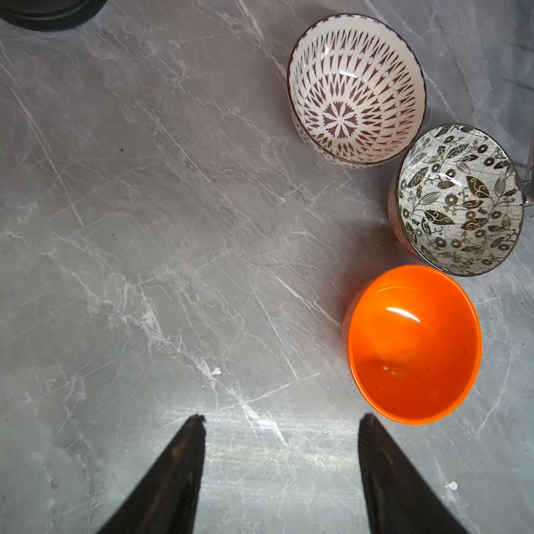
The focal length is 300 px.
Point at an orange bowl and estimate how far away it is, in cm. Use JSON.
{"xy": [410, 323], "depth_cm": 26.2}
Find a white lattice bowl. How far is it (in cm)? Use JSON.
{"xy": [357, 90], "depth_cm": 27.4}
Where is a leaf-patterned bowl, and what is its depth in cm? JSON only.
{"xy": [455, 192], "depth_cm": 28.7}
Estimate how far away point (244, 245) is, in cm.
26.4
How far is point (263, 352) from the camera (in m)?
0.26
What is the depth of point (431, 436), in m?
0.28
